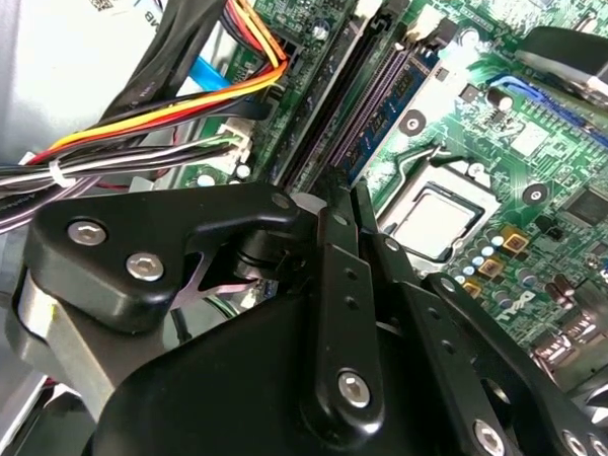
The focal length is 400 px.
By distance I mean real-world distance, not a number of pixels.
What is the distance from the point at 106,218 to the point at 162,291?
0.83 inches

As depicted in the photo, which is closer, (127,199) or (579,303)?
(127,199)

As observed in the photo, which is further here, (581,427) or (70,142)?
(70,142)

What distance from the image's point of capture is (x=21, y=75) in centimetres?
18.4

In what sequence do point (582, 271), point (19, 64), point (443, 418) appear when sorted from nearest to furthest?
point (443, 418)
point (19, 64)
point (582, 271)

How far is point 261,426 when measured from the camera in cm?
6.1

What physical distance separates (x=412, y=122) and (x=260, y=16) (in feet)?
0.251

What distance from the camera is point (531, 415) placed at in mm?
89

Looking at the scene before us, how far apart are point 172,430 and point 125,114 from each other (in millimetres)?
98

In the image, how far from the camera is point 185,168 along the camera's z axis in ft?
0.628

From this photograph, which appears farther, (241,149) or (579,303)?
(579,303)

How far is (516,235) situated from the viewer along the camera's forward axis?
0.655 ft

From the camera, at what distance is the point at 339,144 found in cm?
17.5

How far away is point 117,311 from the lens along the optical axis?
70mm

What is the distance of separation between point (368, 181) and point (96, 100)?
13.4 centimetres

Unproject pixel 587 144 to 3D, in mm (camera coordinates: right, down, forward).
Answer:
(130, -38, 181)

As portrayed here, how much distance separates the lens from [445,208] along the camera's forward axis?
19.4 cm

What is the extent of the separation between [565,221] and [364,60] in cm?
13.7

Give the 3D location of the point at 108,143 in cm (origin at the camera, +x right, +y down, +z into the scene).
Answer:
(-6.2, -2.7, 12.8)

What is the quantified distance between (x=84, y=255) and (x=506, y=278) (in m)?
0.219

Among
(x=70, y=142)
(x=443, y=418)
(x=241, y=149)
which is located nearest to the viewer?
(x=443, y=418)

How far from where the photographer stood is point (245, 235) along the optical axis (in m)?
0.111

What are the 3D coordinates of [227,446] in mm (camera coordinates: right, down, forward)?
(-11, 31, 56)
